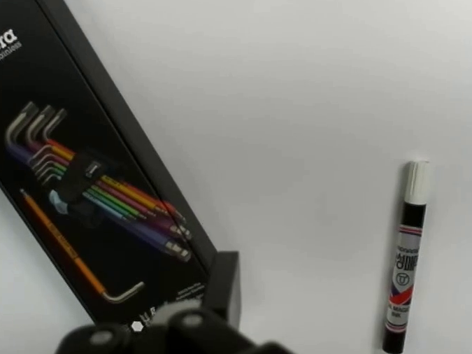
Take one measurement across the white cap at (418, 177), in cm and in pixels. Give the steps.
Real size ≈ 2.9 cm
Edge pixels: (416, 204), (420, 160)
Size in pixels = √((420 − 416)² + (204 − 160)²) = 44 px
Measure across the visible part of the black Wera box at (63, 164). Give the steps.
Real size ≈ 10.0 cm
Edge pixels: (11, 200), (134, 117)
Size in pixels = √((134 − 11)² + (200 − 117)²) = 148 px
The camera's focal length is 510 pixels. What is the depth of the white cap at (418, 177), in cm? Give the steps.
Distance = focal length × real size / size in pixels = 510 × 2.9 / 44 = 33.6 cm
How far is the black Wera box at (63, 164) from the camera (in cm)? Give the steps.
Distance = focal length × real size / size in pixels = 510 × 10.0 / 148 = 34.5 cm
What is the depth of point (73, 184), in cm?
33.8
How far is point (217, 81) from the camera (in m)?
0.344
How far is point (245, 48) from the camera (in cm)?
33.7
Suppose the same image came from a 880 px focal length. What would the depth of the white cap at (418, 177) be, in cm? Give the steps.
Distance = focal length × real size / size in pixels = 880 × 2.9 / 44 = 58.0 cm
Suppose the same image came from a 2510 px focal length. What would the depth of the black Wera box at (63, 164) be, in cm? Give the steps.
Distance = focal length × real size / size in pixels = 2510 × 10.0 / 148 = 169.6 cm
